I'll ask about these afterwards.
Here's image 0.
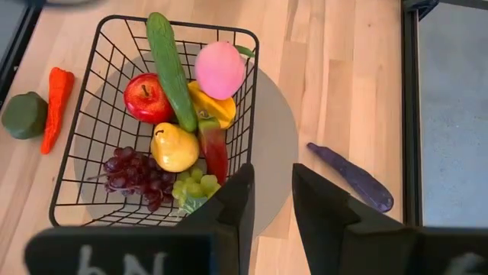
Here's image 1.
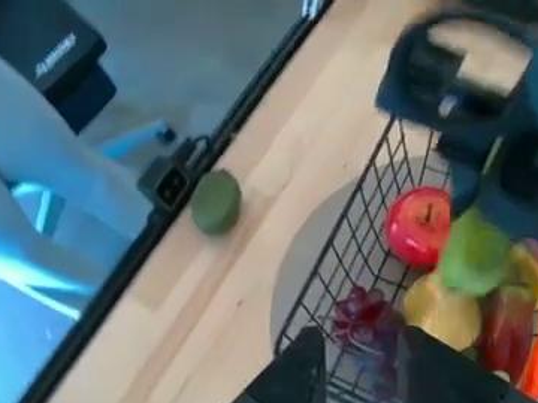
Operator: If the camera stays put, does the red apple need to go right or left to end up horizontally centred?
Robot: Left
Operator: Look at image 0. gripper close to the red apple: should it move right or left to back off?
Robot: Right
